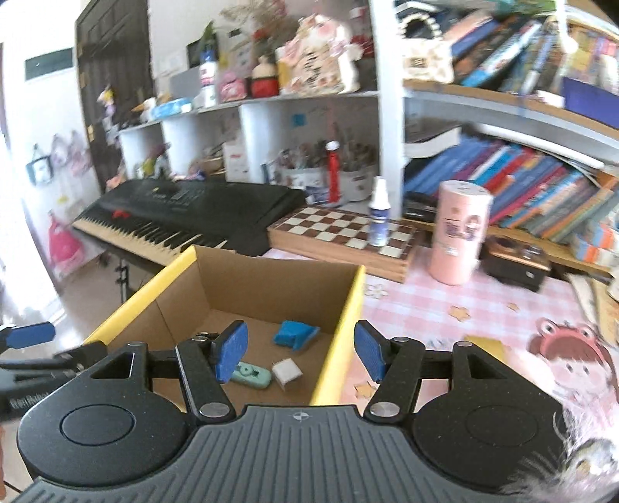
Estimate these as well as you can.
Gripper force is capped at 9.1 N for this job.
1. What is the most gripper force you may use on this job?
9.1 N
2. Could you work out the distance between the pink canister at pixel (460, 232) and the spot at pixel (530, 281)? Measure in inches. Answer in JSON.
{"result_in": 7.2}
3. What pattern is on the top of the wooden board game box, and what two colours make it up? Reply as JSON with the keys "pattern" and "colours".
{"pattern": "checkerboard", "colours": ["brown", "white"]}
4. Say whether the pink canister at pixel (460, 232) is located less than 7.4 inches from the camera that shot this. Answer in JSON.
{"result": false}
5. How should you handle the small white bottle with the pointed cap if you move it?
Grip its body gently, keep it upright
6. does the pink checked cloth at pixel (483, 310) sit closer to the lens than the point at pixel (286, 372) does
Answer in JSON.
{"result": false}
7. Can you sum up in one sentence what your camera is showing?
My two black grippers with blue tips are over a table holding an open cardboard box with small items inside, with a keyboard, shelves and books behind it.
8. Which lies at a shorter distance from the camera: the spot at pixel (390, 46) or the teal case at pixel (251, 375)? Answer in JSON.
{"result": "teal case at pixel (251, 375)"}
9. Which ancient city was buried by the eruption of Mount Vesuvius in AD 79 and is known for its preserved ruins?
Pompeii
